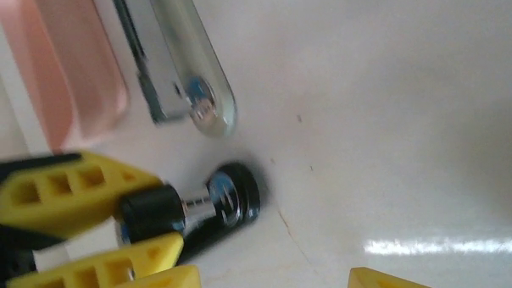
lateral delta fingertips to the pink tray at pixel (x=71, y=61)
(in cm) Answer in JSON. Positive means right.
=> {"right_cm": -14.6}
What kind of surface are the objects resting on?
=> A pale, glossy surface with small marks
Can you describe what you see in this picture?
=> A blurry view shows a pink plastic container, a metal tool-like object and a black and silver cylindrical object on a pale, shiny surface, with yellow gripper parts at the edges.
How far ahead of your fingertips is the pink tray at pixel (x=71, y=61), counting only the way the gripper faces in cm? Answer in JSON.
=> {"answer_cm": 17.6}
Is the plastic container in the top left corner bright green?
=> No, the container in the top left corner is pink.
What up/down adjustment of the end effector, in its own frame, centers it on the pink tray at pixel (x=71, y=61) in cm? Answer in JSON. Use signs: + is up.
=> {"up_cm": 3.0}
